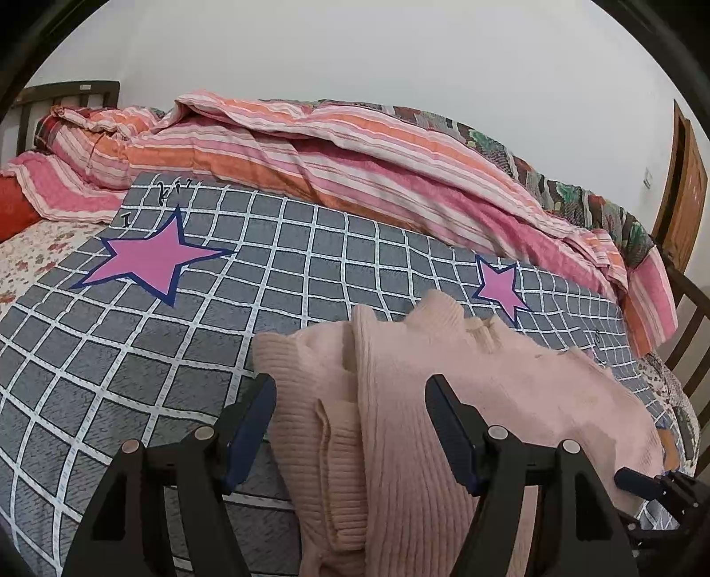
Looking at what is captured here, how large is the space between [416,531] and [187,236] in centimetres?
35.3

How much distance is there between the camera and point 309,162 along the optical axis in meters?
0.349

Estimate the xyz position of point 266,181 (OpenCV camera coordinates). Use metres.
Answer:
(-0.121, -0.182, 0.348)

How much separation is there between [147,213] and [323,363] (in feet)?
1.078

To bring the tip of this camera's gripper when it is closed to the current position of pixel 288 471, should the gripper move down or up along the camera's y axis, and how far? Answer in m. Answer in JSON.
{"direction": "down", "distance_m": 0.038}

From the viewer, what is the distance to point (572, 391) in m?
0.207

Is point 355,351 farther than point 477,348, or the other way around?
point 477,348

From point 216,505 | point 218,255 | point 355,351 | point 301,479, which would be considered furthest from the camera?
point 218,255

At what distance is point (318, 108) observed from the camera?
0.379 metres

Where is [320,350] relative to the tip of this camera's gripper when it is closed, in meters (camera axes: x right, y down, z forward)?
(-0.019, -0.009, 0.037)

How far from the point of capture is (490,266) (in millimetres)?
385

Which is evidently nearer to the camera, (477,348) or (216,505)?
(216,505)

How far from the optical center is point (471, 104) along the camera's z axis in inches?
18.05

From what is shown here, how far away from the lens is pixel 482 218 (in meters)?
0.382

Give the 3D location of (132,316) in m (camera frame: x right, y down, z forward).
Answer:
(-0.167, 0.006, 0.159)

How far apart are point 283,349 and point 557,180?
0.786 metres

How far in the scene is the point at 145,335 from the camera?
0.496ft

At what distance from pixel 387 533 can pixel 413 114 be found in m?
0.615

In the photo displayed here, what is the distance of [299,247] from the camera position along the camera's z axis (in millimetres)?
318

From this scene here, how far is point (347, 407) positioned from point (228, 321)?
119mm

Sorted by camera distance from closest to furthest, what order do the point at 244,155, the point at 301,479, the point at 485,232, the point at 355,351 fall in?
1. the point at 301,479
2. the point at 355,351
3. the point at 244,155
4. the point at 485,232

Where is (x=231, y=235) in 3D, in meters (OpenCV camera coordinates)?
(-0.146, -0.089, 0.303)

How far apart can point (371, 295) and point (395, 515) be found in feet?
0.771

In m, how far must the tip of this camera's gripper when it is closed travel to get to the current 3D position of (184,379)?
0.098

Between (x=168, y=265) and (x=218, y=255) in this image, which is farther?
(x=218, y=255)

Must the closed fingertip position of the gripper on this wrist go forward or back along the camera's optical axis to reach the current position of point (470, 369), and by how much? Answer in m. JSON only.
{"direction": "forward", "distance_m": 0.069}

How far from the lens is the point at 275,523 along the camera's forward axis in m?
0.088
